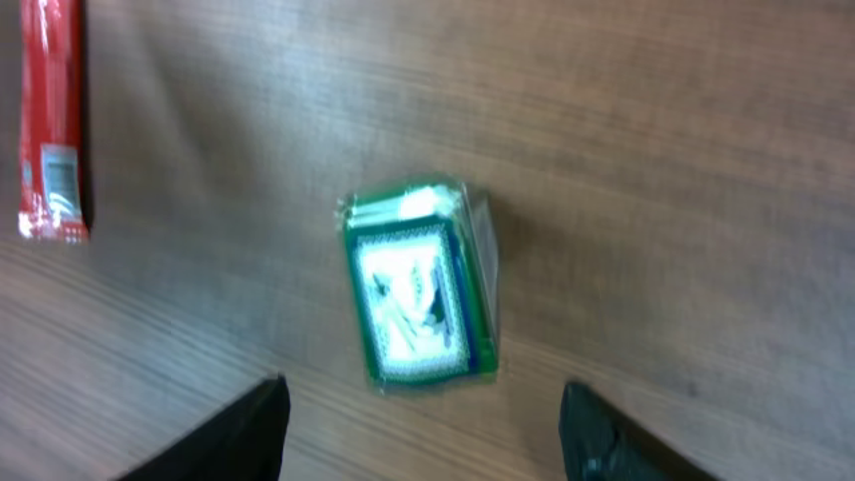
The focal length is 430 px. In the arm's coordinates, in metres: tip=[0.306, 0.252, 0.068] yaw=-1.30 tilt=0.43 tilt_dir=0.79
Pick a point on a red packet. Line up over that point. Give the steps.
Red packet: at (51, 98)
Spot straight below the gripper: (467, 317)
Error right in the picture ~ -0.197 m
Error up in the picture ~ 0.093 m
Picture right, in the arm's axes = (cos(yaw), sin(yaw)) = (cos(-1.30), sin(-1.30)) = (0.267, -0.964)
Picture up, in the arm's axes = (-sin(yaw), cos(yaw)) = (0.964, 0.267)
Move = error right * picture right + error up * picture up = -0.197 * (0.267, -0.964) + 0.093 * (0.964, 0.267) = (0.037, 0.215) m
Target = tip + move = (0.306, 0.252) + (0.037, 0.215) = (0.343, 0.467) m
Distance to move = sqrt(0.037**2 + 0.215**2) = 0.218 m
Lined up before moving (within 0.02 m)? 0.218 >= 0.02, so no
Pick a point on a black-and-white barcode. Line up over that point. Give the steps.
Black-and-white barcode: at (58, 154)
Spot straight below the gripper: (467, 317)
Error right in the picture ~ -0.196 m
Error up in the picture ~ 0.067 m
Picture right, in the arm's axes = (cos(yaw), sin(yaw)) = (cos(-1.30), sin(-1.30)) = (0.267, -0.964)
Picture up, in the arm's axes = (-sin(yaw), cos(yaw)) = (0.964, 0.267)
Move = error right * picture right + error up * picture up = -0.196 * (0.267, -0.964) + 0.067 * (0.964, 0.267) = (0.012, 0.207) m
Target = tip + move = (0.306, 0.252) + (0.012, 0.207) = (0.318, 0.459) m
Distance to move = sqrt(0.012**2 + 0.207**2) = 0.207 m
Lined up before moving (within 0.02 m)? 0.207 >= 0.02, so no
